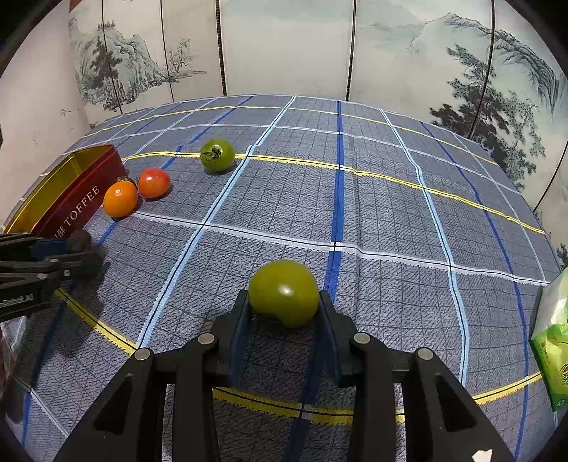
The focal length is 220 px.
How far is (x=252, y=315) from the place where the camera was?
111 mm

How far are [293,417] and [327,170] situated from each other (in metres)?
0.215

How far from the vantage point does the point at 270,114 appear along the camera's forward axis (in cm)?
34.2

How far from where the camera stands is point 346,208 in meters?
0.180

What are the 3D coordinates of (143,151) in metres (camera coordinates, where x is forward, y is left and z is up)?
(0.279, 0.224, 0.145)

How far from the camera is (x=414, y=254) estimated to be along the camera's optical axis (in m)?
0.149

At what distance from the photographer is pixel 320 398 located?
0.091 meters

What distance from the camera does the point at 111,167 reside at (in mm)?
198

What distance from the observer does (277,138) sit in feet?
0.894

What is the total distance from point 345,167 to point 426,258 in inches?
5.09

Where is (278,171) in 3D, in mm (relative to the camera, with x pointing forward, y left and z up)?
(218, 4, 72)

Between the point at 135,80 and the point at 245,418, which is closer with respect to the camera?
the point at 245,418

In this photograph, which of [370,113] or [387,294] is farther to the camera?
[370,113]

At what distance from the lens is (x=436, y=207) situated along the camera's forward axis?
0.186 meters

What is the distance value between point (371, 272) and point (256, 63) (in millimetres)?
871

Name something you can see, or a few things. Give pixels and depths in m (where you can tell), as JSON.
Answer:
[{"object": "green packet", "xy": [552, 341]}, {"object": "green tomato", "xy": [283, 290], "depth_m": 0.100}, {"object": "blue checked cloth", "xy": [373, 220], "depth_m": 0.172}]

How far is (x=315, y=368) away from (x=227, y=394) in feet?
0.163

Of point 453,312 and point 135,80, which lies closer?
point 453,312
